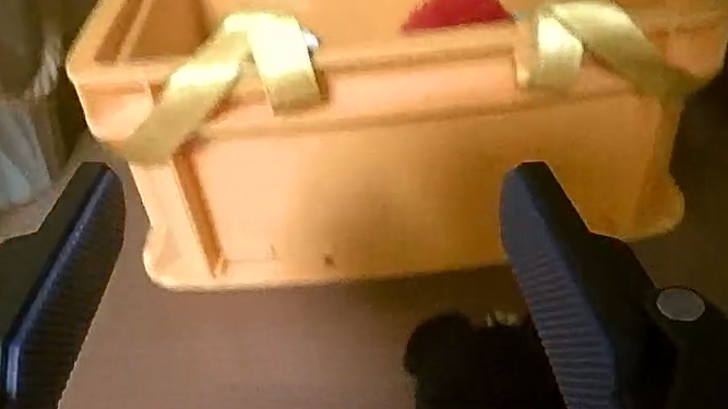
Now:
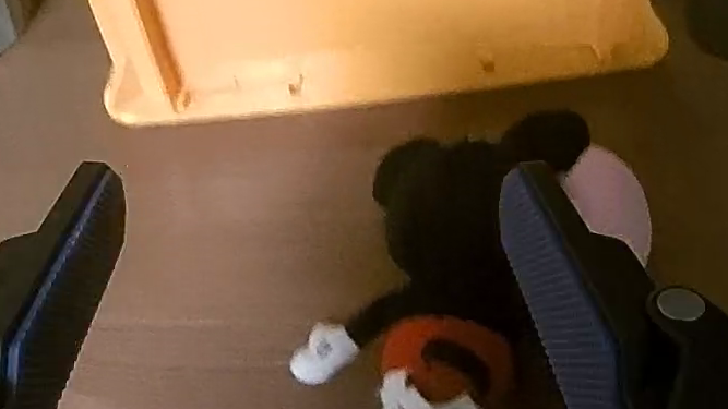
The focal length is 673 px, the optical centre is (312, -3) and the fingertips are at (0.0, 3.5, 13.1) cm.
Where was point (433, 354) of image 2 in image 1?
out of view
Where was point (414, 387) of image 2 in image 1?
out of view
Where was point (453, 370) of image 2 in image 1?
out of view
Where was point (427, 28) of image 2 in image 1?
[460, 210]
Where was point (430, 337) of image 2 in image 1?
out of view
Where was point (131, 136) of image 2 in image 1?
[170, 298]
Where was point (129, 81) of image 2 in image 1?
[169, 247]
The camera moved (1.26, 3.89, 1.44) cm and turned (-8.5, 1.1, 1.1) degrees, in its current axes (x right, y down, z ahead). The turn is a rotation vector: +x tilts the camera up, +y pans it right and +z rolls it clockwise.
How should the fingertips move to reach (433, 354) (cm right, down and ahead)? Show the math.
Match in image 1: out of view, so can't triangulate
Depth ≈ 17.6 cm
Right of the camera ≈ 3.6 cm
Down from the camera ≈ 10.5 cm
Offset = (right, down, depth) − fingertips = (3.6, 10.5, 17.6) − (0.0, 3.5, 13.1) = (3.6, 7.0, 4.5) cm
Would the fingertips close on that exact spot? no
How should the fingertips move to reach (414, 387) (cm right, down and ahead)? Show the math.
Match in image 1: out of view, so can't triangulate
Depth ≈ 17.3 cm
Right of the camera ≈ 3.0 cm
Down from the camera ≈ 11.5 cm
Offset = (right, down, depth) − fingertips = (3.0, 11.5, 17.3) − (0.0, 3.5, 13.1) = (3.0, 8.0, 4.2) cm
Would the fingertips close on that exact spot? no
